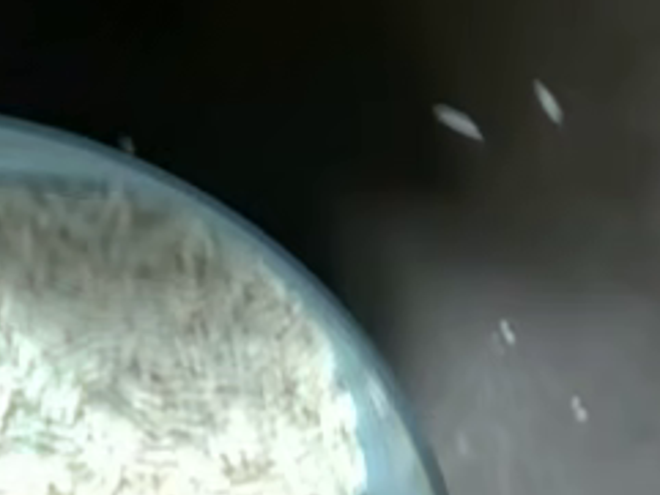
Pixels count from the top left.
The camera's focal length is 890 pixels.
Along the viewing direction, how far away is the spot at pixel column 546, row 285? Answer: Measured from the camera, the spot at pixel column 546, row 285 is 14.2cm away.
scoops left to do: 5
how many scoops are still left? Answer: There are 5 scoops left.
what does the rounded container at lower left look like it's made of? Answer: clear plastic or glass
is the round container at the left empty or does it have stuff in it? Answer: has stuff in it
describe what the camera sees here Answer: A blurry close-up of a round, bluish-rimmed container holding lots of pale rice-like grains, with a few stray pale bits on the dark surface to its right.
